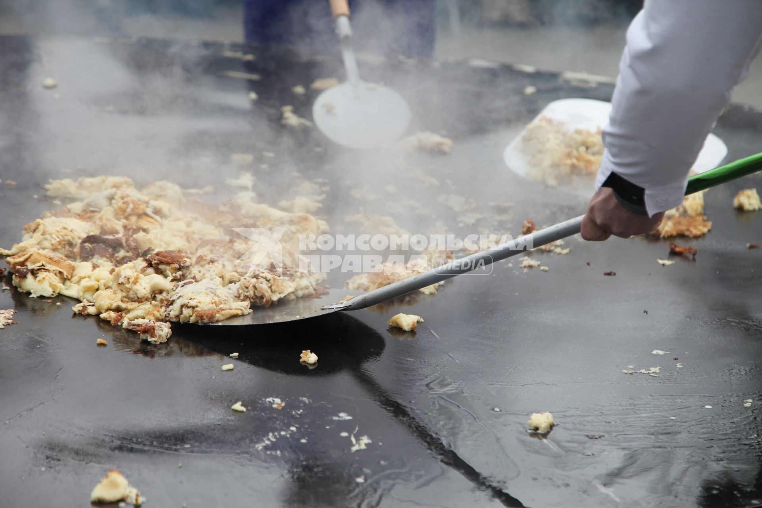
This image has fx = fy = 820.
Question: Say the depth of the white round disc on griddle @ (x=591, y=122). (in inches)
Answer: Roughly 49.3 in.

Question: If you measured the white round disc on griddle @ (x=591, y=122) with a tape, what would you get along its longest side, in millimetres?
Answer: Roughly 320 mm.

